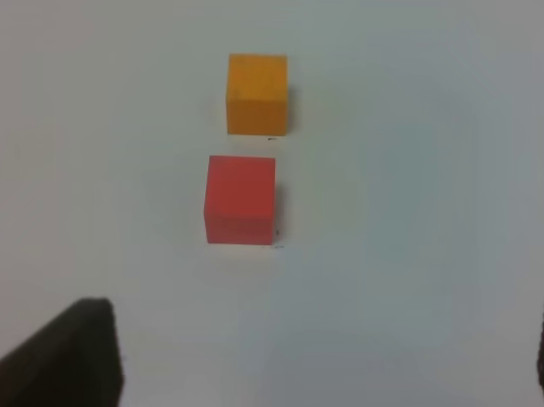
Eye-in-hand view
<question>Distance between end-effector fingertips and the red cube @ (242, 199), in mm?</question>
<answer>246 millimetres.</answer>
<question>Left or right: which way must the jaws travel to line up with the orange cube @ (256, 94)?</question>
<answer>Left.</answer>
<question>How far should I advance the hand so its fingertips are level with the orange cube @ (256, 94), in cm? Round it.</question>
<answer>30 centimetres.</answer>
